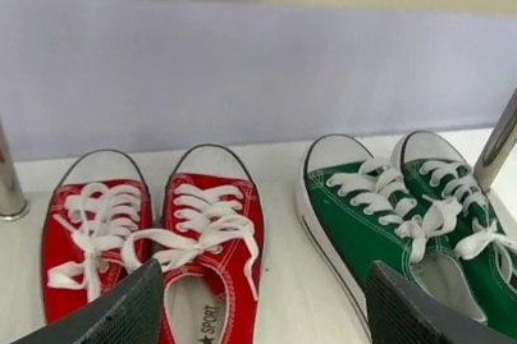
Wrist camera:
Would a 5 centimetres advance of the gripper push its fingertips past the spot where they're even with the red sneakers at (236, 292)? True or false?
false
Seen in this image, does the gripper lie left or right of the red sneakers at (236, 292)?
right
